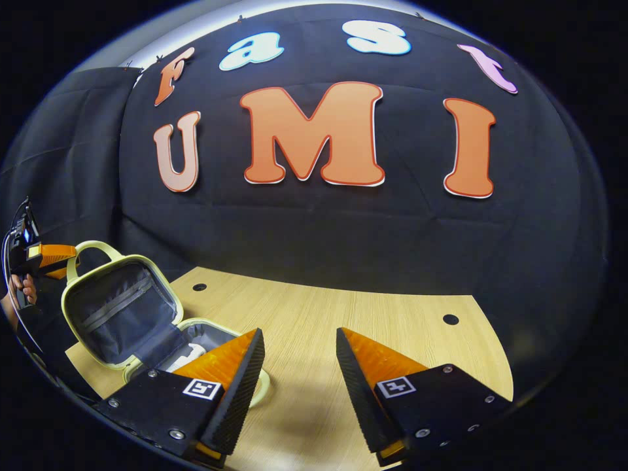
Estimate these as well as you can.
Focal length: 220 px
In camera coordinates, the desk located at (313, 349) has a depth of 41.7 centimeters.
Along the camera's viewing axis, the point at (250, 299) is 59.6 centimeters out.
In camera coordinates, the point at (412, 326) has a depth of 47.1 centimeters.
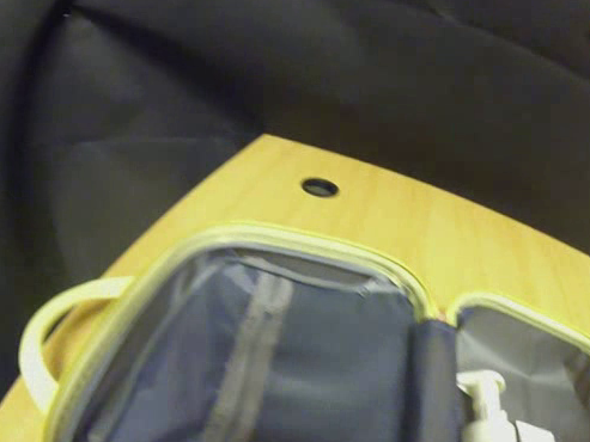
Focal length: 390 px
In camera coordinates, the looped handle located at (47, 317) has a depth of 23.7 centimeters.
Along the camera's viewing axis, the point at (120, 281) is 29.1 centimeters out.
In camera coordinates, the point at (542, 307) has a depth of 43.9 centimeters.
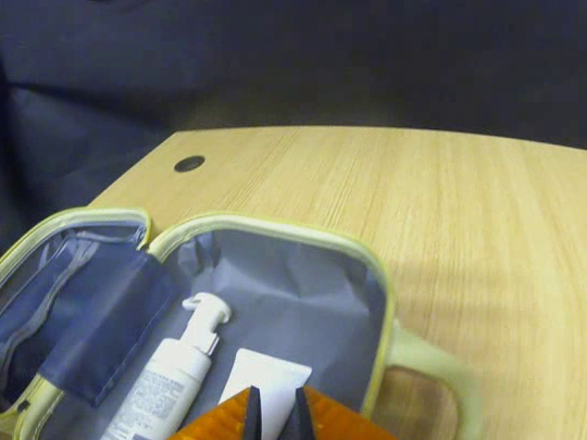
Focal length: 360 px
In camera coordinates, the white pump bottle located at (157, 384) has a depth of 19.5 centimeters.
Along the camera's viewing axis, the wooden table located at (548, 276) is 27.0 centimeters out.
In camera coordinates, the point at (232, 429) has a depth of 9.5 centimeters.
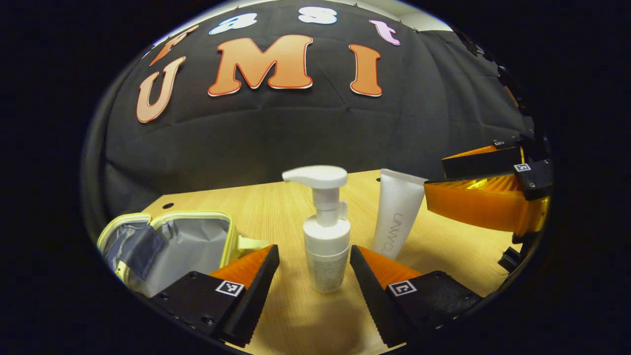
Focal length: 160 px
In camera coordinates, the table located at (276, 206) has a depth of 44.8 centimeters.
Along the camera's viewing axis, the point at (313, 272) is 15.1 centimeters out.
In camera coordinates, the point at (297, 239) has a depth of 30.9 centimeters.
